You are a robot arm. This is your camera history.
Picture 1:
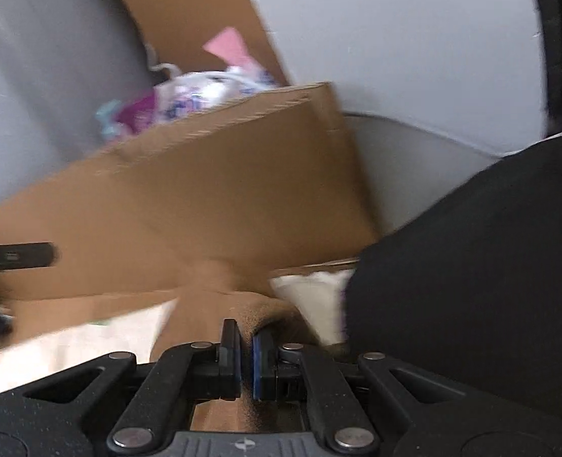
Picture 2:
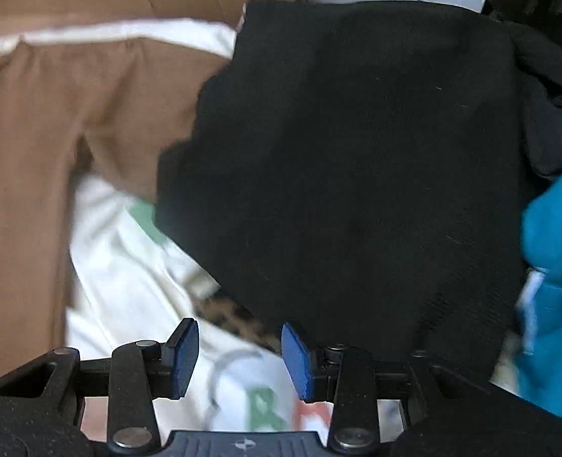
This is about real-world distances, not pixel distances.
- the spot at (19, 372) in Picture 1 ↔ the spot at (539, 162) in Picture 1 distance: 76.0 cm
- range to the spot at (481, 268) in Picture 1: 24.0 cm
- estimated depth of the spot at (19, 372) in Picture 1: 48.4 cm
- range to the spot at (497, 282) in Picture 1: 22.9 cm
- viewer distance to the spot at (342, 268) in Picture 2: 24.2 cm
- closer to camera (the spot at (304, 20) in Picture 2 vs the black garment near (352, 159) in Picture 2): the black garment near (352, 159) in Picture 2
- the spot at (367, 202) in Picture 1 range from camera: 39.0 cm
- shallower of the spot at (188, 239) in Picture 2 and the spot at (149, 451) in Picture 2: the spot at (149, 451) in Picture 2
